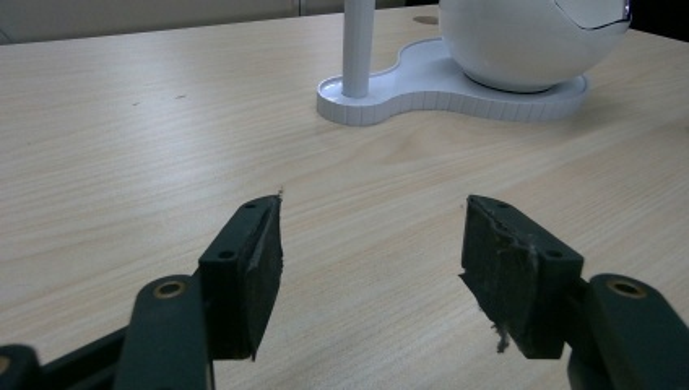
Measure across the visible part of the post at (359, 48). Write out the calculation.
Real size ≈ 1.9 cm
Edge pixels: (344, 47), (372, 49)
Apparent size = sqrt((372 - 344)^2 + (49 - 47)^2) = 28 px
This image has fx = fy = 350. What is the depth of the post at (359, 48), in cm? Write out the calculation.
Depth = focal length * real size / apparent size = 350 * 1.9 / 28 = 23.8 cm
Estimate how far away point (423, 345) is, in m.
0.13
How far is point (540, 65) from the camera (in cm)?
24.2
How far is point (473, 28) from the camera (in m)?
0.24
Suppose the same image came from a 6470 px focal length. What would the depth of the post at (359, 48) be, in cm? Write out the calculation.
Depth = focal length * real size / apparent size = 6470 * 1.9 / 28 = 439.0 cm
